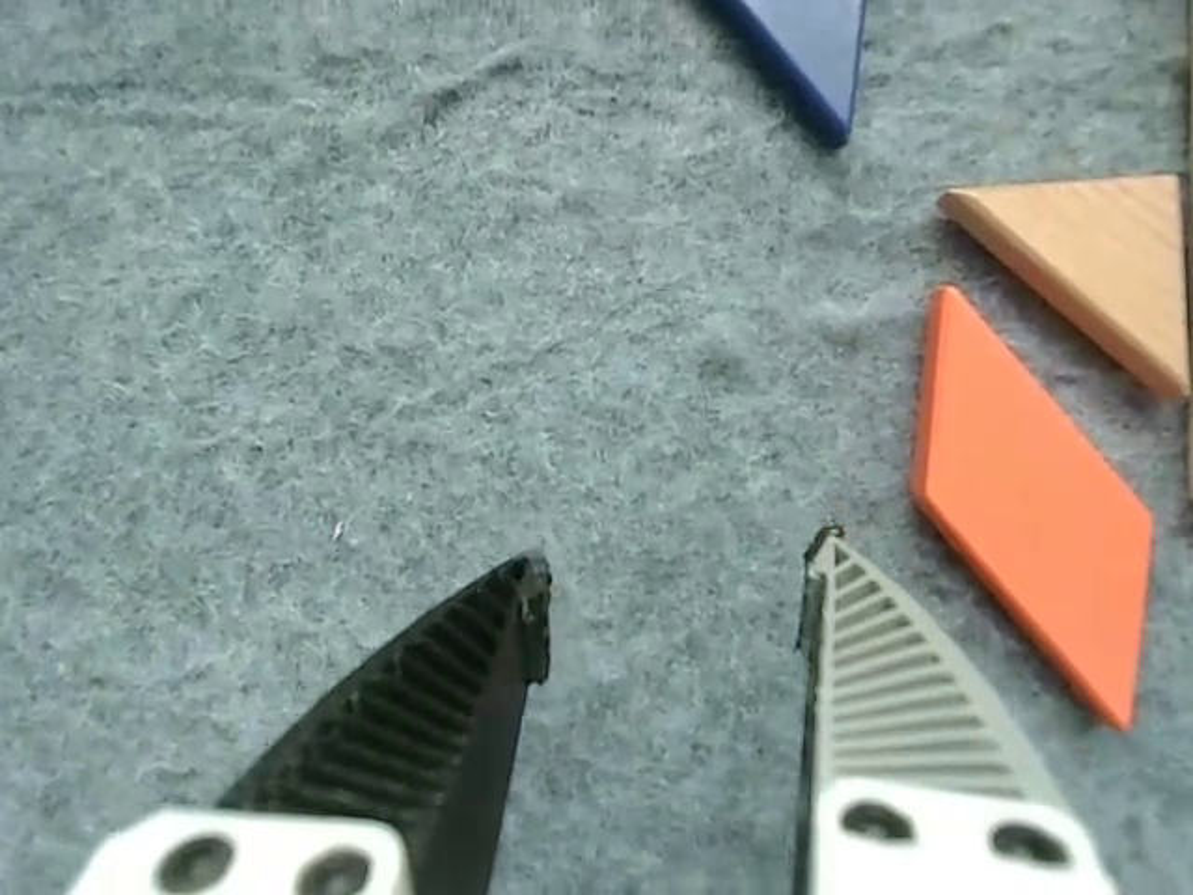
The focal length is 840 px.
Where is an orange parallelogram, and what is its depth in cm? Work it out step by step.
Position in the image: (1029, 496)
Opposite edges: (969, 564), (1099, 452)
Size in pixels = √((1099 − 969)² + (564 − 452)²) = 172 px
Real size ≈ 2.6 cm
Distance from the camera = focal length × real size ÷ size in pixels = 840 × 2.6 ÷ 172 = 12.7 cm
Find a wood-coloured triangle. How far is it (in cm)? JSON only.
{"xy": [1100, 252], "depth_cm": 13.0}
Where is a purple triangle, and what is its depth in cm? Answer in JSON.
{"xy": [806, 58], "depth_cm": 13.5}
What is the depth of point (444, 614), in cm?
11.4
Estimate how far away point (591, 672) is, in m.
0.15
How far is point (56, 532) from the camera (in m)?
0.16
